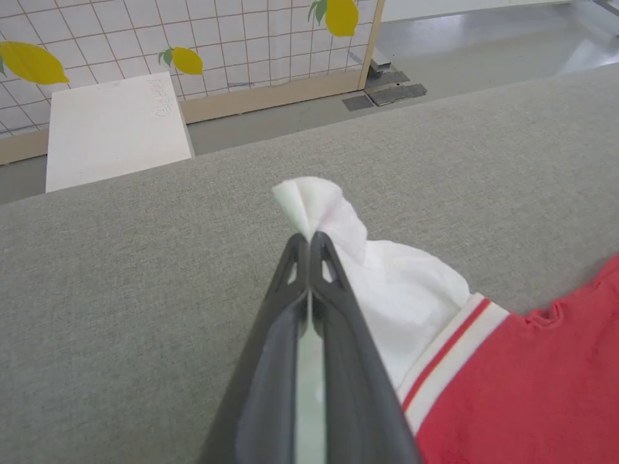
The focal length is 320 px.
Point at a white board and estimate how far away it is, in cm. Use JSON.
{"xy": [111, 129], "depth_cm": 54.8}
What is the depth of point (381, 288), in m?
0.16
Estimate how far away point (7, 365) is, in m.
0.15
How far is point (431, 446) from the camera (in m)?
0.14
